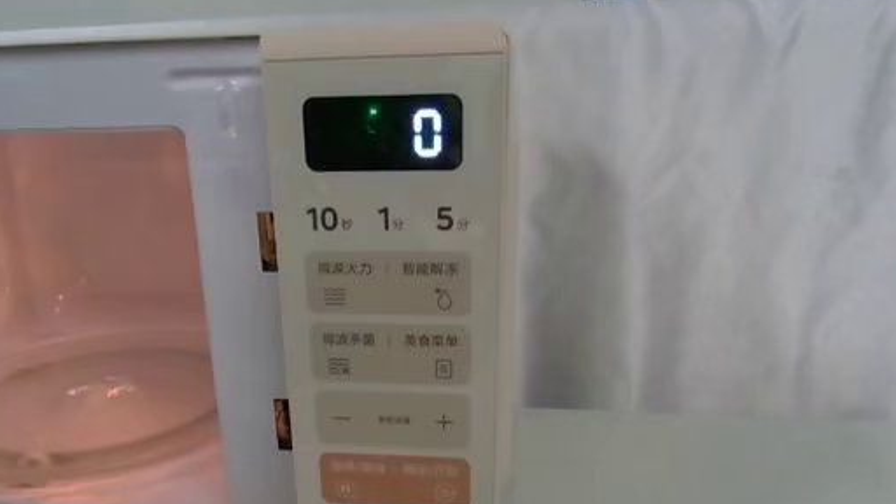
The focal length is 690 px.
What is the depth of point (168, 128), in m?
0.234
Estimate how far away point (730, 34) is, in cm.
50.5
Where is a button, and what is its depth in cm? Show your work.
Position in the image: (406, 420)
Endpoints: (317, 417), (469, 422)
Size in pixels = √((469 − 317)² + (422 − 417)²) = 152 px
Real size ≈ 5.8 cm
Distance from the camera = focal length × real size / size in pixels = 690 × 5.8 / 152 = 26.3 cm
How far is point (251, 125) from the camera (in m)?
0.230
